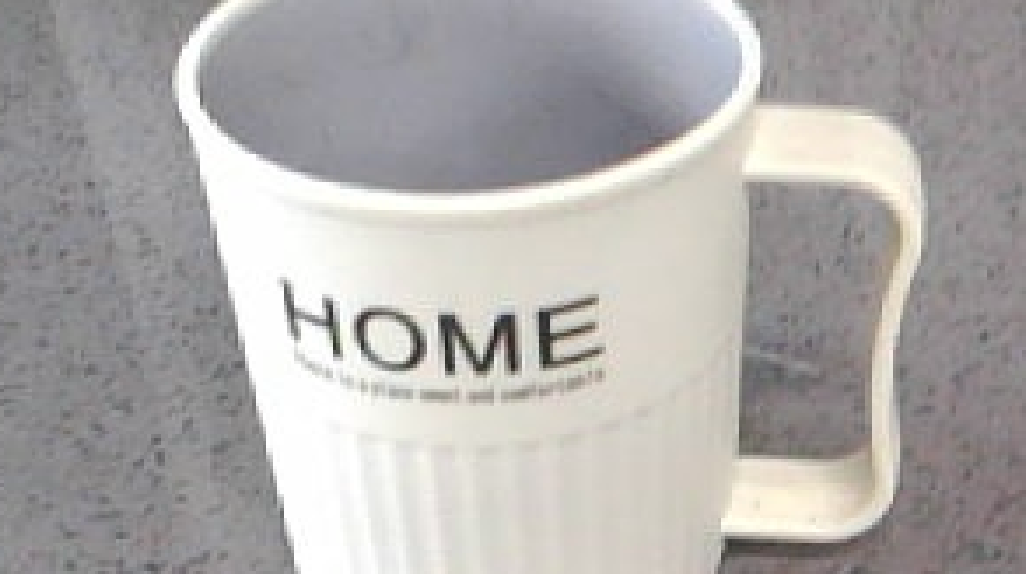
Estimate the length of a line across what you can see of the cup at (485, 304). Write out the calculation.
Physical span ~ 10.3 cm
Edge pixels: (245, 366), (920, 195)
Apparent span = sqrt((920 - 245)**2 + (366 - 195)**2) = 696 px
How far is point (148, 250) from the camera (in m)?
0.380
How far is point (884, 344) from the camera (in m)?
0.265
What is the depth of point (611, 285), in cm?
23.4
